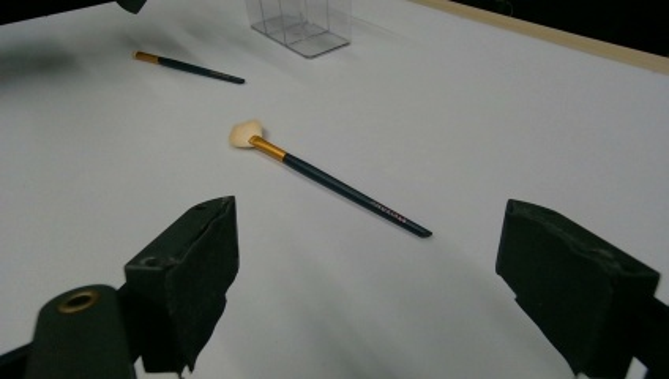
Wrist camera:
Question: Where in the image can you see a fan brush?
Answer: [332, 179]

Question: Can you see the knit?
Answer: Nope.

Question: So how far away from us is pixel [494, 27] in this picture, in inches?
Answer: 15.2in.

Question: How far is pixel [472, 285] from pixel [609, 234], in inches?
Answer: 3.4in.

